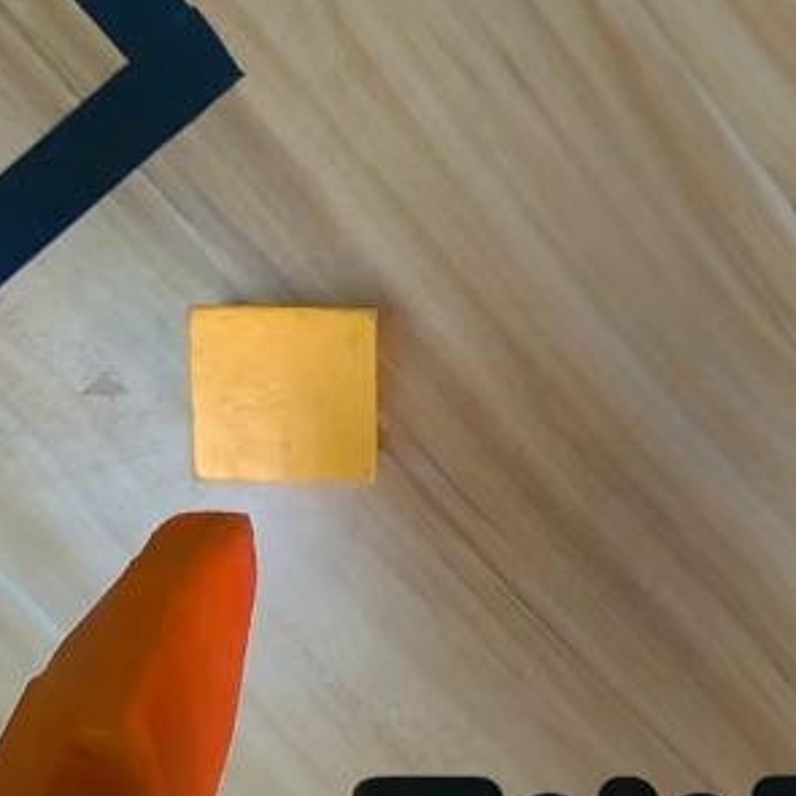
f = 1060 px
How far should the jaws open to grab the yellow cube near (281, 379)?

Approximately 4.2cm

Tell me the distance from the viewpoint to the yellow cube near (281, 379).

Approximately 24.0cm

